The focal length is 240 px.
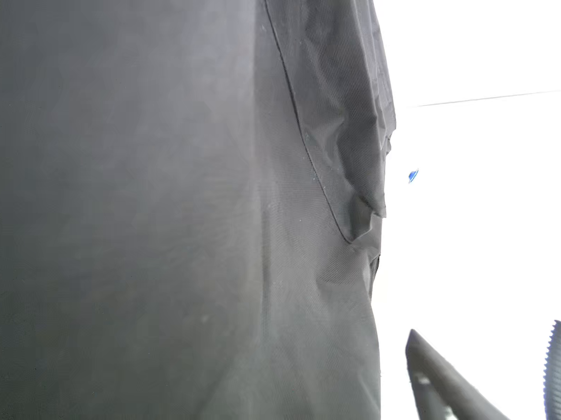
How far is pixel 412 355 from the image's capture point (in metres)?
0.081

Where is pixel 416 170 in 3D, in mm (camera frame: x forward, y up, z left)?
(665, 109, -404)

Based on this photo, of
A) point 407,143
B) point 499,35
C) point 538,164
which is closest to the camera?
point 499,35

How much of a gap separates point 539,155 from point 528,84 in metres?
0.159

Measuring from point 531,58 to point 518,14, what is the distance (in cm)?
13.3

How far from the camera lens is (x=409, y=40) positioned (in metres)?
0.453

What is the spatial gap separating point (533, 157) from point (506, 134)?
78mm

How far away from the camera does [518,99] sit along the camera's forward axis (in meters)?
0.535

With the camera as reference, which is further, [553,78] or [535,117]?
[535,117]

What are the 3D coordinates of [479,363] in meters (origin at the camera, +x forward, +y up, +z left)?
(0.555, -0.363, -0.500)

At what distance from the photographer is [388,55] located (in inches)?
19.70

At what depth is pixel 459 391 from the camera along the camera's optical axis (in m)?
0.063

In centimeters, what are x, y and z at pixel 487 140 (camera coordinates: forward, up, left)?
(57.2, 17.1, -54.3)

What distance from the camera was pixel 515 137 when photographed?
54.0 cm

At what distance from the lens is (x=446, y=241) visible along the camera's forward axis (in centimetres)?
61.1

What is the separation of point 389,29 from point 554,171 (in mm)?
495

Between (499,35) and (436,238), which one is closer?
(499,35)

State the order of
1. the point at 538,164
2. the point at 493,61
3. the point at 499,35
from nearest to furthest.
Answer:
the point at 499,35
the point at 493,61
the point at 538,164

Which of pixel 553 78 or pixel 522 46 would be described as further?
pixel 553 78

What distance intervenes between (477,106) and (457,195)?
228mm

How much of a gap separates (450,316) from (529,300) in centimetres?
17.1

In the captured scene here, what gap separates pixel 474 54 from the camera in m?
0.453

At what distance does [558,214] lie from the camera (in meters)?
0.488
